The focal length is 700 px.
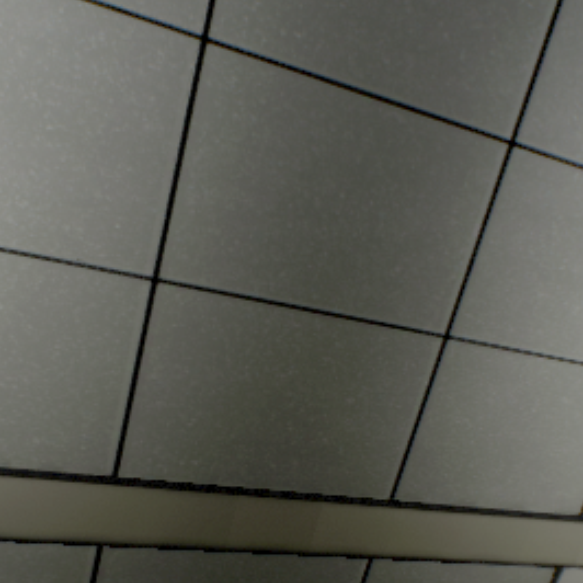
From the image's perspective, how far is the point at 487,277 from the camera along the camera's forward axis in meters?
1.96

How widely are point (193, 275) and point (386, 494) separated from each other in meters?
0.86

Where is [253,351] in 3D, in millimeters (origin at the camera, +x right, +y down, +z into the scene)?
(-98, 156, 1710)

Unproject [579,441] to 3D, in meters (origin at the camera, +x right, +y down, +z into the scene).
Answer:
(0.88, 0.48, 2.24)

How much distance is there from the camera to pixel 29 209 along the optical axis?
1.44 m

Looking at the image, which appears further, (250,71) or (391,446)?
(391,446)

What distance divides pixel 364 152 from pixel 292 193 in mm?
197

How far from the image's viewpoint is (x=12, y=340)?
146cm

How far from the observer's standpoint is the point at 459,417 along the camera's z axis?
202 cm

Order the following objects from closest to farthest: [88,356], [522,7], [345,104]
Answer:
[88,356] < [345,104] < [522,7]

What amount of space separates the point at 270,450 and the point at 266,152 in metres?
0.72

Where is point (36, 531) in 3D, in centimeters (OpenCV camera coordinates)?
(-59, 56, 150)

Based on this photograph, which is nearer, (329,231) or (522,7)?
(329,231)

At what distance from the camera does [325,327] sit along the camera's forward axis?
178 cm

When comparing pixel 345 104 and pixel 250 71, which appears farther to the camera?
pixel 345 104

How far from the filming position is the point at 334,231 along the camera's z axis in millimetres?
1747

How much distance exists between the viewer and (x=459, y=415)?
2018 millimetres

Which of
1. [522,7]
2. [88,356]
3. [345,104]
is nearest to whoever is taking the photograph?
[88,356]

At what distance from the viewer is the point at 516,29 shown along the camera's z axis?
1.86 m

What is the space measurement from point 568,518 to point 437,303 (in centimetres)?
90

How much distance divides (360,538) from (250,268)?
824 millimetres

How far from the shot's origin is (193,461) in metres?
1.69

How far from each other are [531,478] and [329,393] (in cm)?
80
